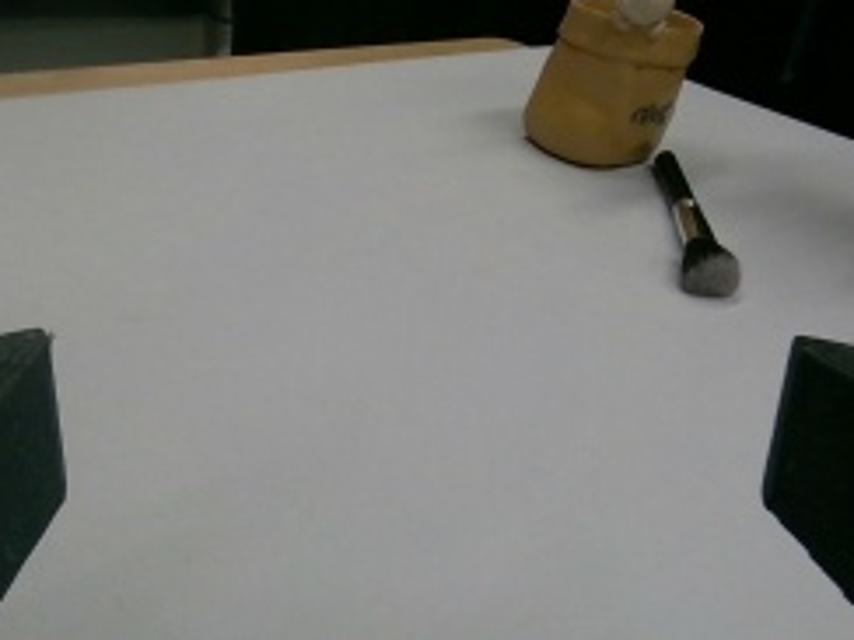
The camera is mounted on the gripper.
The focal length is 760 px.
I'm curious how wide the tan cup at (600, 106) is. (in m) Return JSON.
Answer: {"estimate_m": 0.073}
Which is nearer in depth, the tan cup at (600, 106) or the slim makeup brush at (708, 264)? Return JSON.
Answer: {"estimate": "slim makeup brush"}
